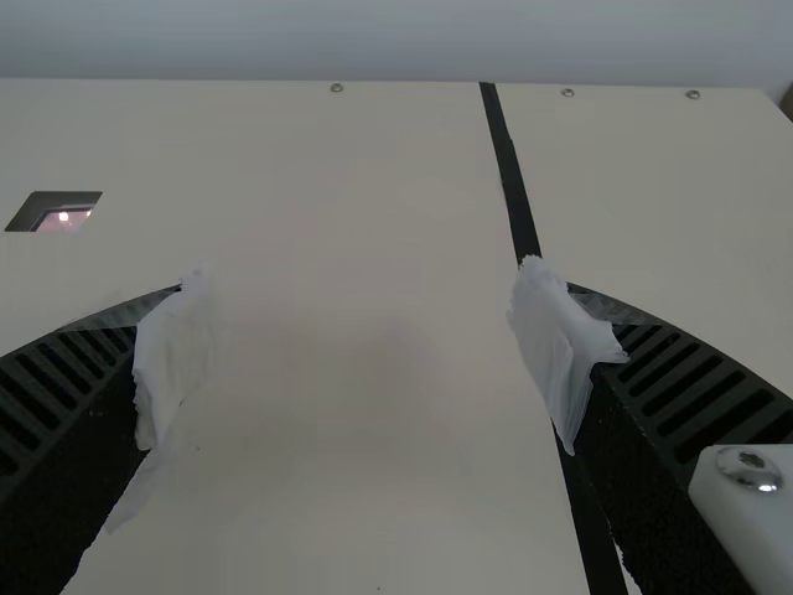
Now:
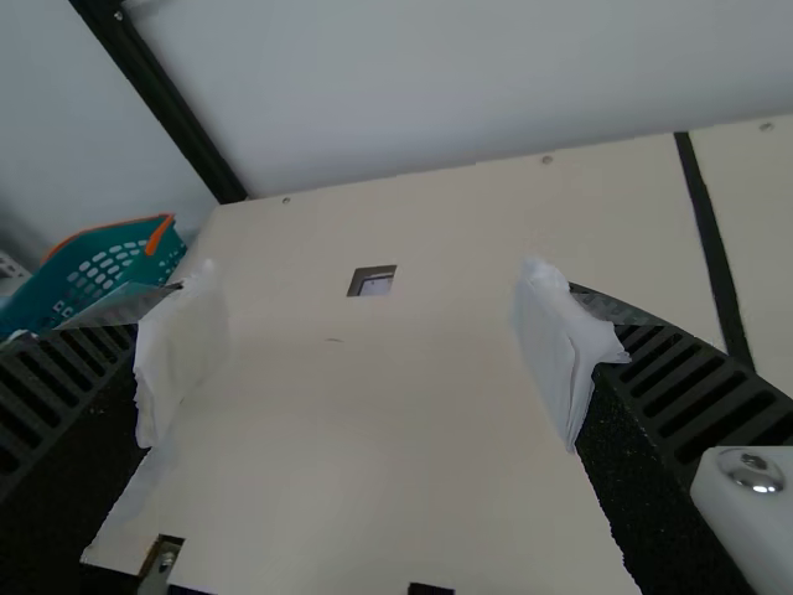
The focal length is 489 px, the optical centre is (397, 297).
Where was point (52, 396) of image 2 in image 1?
on the gripper
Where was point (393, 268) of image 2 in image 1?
[95, 196]
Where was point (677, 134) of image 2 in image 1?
[482, 84]
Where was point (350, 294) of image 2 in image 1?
[14, 228]
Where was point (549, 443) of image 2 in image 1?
[295, 465]
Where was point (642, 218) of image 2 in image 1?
[442, 169]
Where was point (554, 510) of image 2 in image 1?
[291, 578]
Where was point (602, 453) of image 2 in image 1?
on the gripper
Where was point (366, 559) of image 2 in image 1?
out of view
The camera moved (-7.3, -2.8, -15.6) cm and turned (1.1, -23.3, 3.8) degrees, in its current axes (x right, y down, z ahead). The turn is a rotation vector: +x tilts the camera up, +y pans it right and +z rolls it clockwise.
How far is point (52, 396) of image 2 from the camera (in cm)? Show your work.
Same point in image 1: it moves with the camera, so can't triangulate
Depth: about 7.4 cm
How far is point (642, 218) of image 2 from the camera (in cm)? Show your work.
Same point in image 1: (442, 169)
Lens distortion: small
Without the rotation = (442, 169) rotated by (-1.1, 23.3, -3.8) degrees = (652, 153)
Parallax in y = 153 - 218 = -65 px
Pixels from centre = 153 - 297 = -144 px
Depth = (focal length * move down - pixels from centre * move ahead) / parallax = (489 * (-2.8) - (-144) * (-15.6)) / (-65) = (-1369.2 - 2246.4) / (-65) = -3615.6 / (-65) = 55.6 cm
